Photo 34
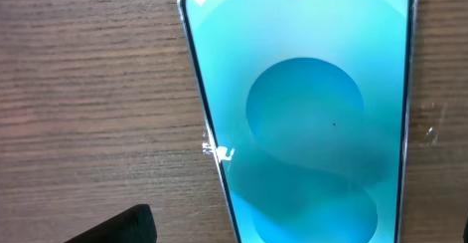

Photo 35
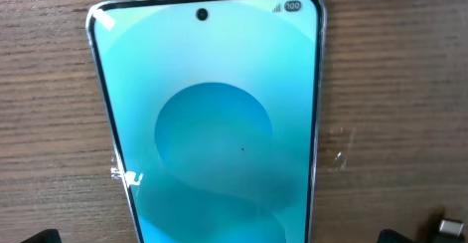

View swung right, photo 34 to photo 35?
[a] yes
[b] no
a
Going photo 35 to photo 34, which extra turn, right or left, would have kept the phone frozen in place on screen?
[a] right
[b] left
a
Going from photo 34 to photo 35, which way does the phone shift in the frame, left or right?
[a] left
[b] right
a
